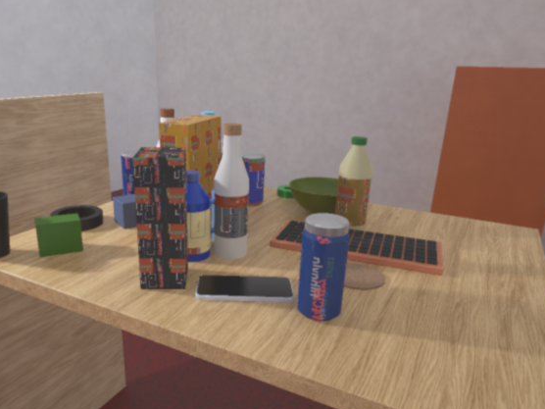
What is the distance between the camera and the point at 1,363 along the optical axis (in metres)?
1.226

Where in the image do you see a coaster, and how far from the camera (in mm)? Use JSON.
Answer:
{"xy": [363, 278], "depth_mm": 745}

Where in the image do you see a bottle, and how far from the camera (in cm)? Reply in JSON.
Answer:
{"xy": [355, 184], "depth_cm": 92.5}

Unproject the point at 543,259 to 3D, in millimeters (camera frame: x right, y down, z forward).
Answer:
(490, 102, 873)

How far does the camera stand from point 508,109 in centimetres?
249.4

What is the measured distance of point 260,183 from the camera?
108.9 centimetres

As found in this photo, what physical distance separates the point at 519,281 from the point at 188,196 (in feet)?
1.835

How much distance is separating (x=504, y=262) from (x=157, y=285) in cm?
61.4

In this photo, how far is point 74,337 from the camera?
1.479 m

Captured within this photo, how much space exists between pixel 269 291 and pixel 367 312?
0.142 meters

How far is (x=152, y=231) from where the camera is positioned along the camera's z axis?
64.6 centimetres

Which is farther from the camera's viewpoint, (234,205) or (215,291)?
(234,205)

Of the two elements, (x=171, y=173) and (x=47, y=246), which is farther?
(x=47, y=246)

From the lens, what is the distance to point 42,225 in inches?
29.34

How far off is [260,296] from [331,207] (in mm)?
417

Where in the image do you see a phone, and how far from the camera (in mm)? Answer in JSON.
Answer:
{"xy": [244, 288], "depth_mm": 676}

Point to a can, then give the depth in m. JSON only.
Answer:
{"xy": [255, 176], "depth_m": 1.074}

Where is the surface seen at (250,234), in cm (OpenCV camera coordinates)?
(-4.6, 6.2, 91.5)

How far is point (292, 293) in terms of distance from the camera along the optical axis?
67.0 centimetres

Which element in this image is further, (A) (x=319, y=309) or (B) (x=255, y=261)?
(B) (x=255, y=261)

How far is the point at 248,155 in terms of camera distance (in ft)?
3.511
